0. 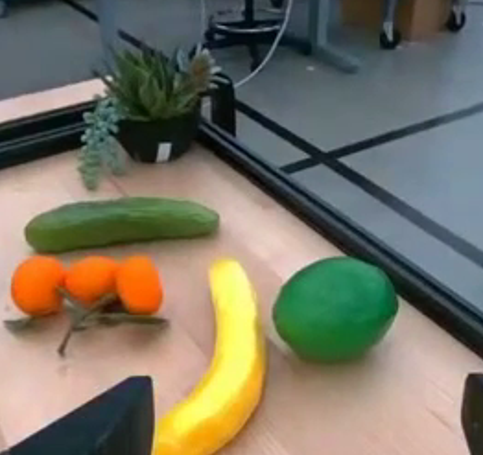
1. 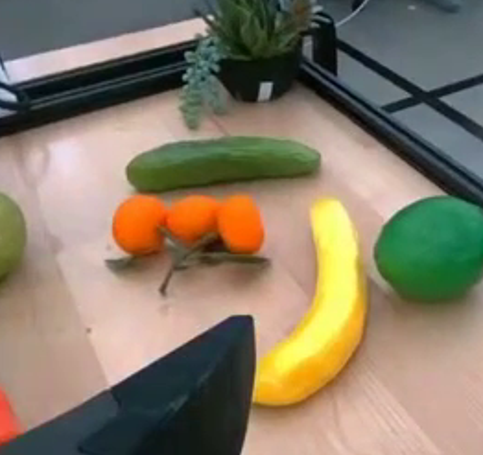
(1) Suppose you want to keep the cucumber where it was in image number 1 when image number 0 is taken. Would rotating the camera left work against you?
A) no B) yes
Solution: A
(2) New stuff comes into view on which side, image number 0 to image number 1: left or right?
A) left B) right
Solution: A
